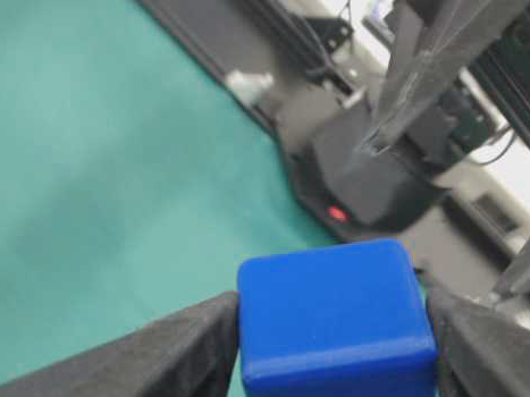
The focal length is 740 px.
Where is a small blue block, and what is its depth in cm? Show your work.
Position in the image: (338, 346)
Opposite edges: (242, 373), (434, 343)
Apparent size = √((434 - 242)² + (373 - 343)²) = 194 px
Actual size ≈ 3.7 cm
Distance from the camera = focal length × actual size / apparent size = 740 × 3.7 / 194 = 14.1 cm
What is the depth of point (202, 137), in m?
0.602
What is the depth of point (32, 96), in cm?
50.7
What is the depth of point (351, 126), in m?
0.629
